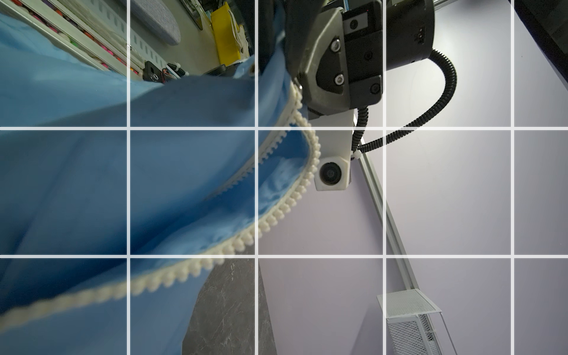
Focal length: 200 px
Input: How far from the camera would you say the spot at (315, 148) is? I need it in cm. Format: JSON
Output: {"estimate_cm": 9.5}
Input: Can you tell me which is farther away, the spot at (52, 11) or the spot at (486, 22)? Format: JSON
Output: {"estimate": "spot at (486, 22)"}
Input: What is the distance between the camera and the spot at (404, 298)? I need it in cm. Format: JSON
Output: {"estimate_cm": 45.8}
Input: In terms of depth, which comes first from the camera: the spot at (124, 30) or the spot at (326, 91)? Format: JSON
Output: {"estimate": "spot at (326, 91)"}
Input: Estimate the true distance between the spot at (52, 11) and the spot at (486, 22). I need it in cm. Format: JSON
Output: {"estimate_cm": 100.0}
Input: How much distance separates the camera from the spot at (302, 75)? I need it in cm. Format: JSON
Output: {"estimate_cm": 12.5}
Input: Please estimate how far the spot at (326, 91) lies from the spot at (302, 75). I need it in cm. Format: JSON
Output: {"estimate_cm": 3.3}
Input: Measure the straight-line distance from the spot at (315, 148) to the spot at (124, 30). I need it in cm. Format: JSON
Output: {"estimate_cm": 42.9}
